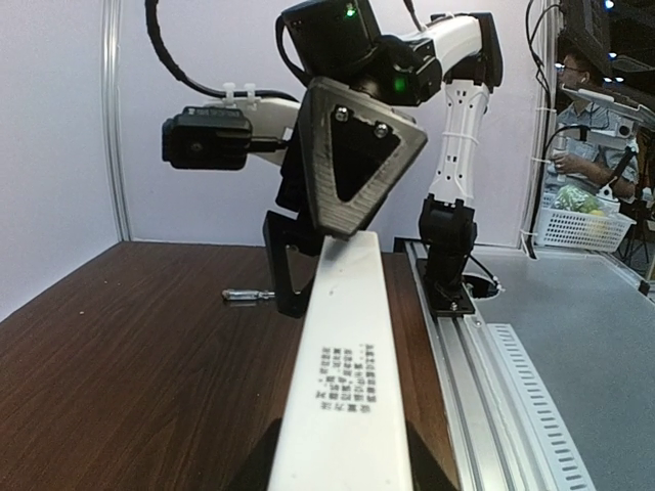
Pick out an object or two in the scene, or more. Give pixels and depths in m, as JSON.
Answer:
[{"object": "person", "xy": [578, 113], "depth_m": 0.588}, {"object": "remote control", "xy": [343, 378], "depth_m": 0.087}]

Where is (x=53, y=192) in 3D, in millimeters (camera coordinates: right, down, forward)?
(-606, -135, 562)

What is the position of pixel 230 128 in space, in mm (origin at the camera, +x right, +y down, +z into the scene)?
(-61, -74, 184)

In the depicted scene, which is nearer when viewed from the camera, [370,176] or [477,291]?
[370,176]

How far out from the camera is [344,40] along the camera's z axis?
207mm

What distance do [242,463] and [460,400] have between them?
8.99 inches

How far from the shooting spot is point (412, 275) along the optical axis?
618mm

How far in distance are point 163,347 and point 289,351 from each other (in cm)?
16.7

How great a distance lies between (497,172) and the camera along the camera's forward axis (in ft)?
2.258

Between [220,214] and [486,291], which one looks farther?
[220,214]

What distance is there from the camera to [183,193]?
0.776 metres

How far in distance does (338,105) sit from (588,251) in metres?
0.879

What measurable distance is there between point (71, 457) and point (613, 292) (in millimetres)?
875

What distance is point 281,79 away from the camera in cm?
66.2

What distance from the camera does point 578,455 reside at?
0.778ft

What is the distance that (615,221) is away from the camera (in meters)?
0.697

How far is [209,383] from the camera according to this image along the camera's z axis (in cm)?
34.8

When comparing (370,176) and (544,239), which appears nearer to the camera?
(370,176)
